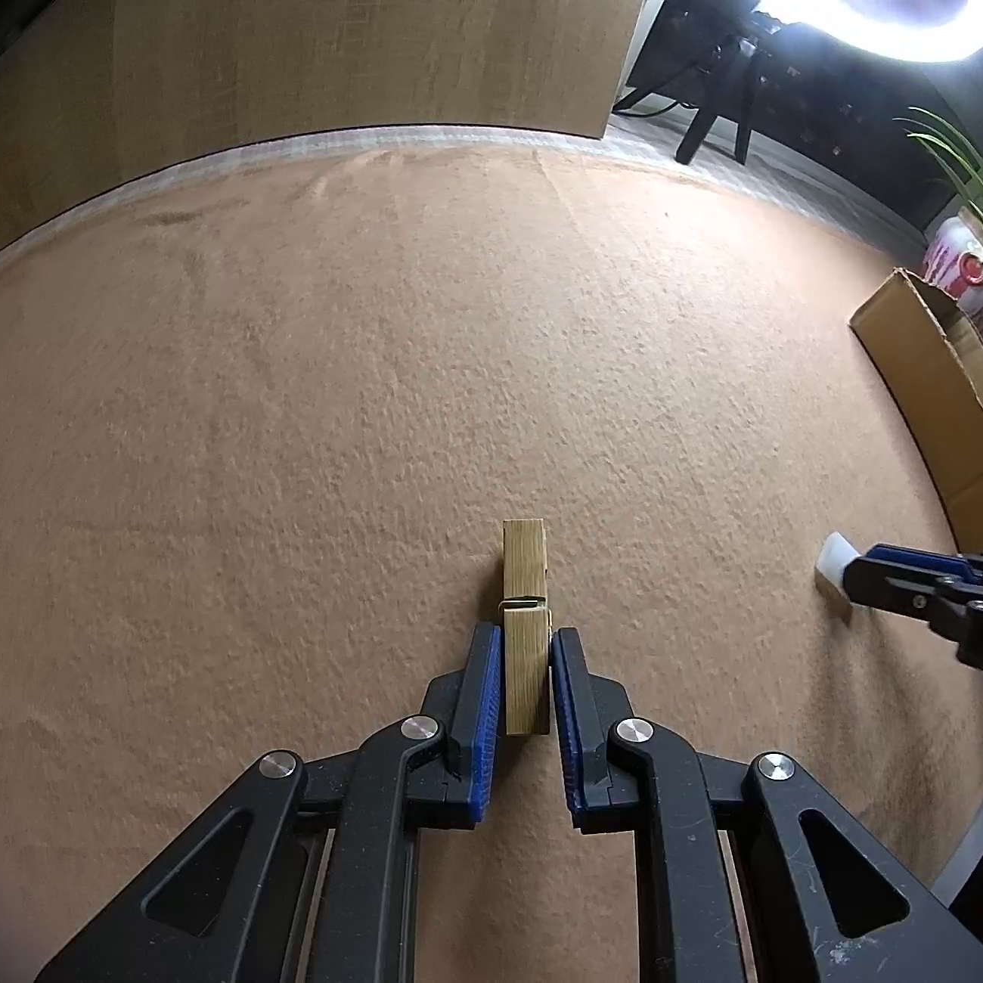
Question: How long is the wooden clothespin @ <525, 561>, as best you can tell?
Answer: I make the wooden clothespin @ <525, 561> about 60 millimeters.

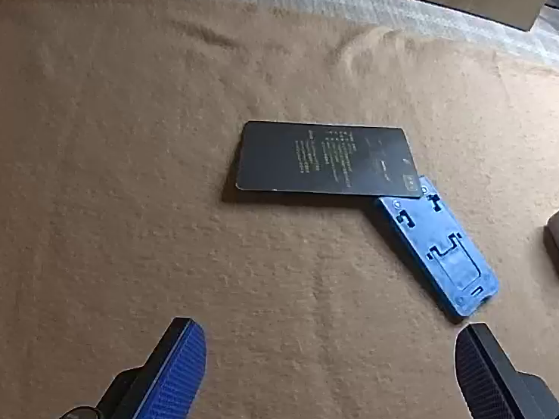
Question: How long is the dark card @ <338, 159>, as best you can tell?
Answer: I make the dark card @ <338, 159> about 96 millimeters.

